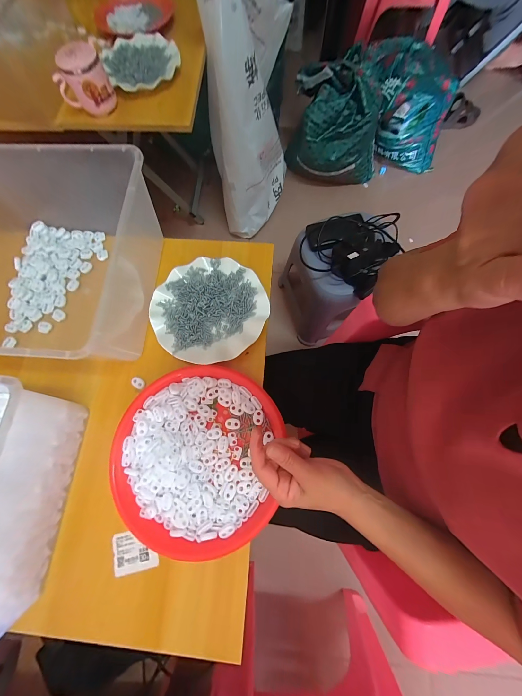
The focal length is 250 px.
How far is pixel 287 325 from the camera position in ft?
2.98

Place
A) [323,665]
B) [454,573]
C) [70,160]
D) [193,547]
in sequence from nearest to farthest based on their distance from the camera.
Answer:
[454,573], [193,547], [70,160], [323,665]

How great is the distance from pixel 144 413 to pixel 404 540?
0.35m

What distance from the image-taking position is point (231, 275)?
42.1 cm

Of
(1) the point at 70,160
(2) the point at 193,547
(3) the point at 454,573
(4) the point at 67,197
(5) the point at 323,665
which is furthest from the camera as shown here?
(5) the point at 323,665

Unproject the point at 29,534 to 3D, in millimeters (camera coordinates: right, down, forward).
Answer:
(-280, 225, 298)

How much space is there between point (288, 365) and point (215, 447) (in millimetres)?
226

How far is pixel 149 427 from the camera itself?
35.3 centimetres

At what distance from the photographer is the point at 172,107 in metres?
0.53

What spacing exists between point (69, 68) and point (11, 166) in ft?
0.90

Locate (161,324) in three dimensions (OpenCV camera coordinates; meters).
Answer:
(-0.160, -0.037, 0.396)

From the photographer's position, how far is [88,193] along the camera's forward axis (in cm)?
40.0

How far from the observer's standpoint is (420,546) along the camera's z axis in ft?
0.85

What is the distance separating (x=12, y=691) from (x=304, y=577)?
75.8cm

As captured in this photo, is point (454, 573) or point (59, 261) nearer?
point (454, 573)

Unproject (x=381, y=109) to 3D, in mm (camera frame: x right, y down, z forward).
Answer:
(393, -780, 807)

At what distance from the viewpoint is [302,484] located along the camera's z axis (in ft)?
0.86

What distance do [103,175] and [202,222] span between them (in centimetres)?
66.0

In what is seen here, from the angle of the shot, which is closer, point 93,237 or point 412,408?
point 412,408

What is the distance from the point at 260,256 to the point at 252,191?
520 millimetres

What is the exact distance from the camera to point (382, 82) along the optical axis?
30.42 inches

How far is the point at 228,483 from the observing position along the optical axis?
13.45 inches

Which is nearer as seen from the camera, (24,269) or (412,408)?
(412,408)
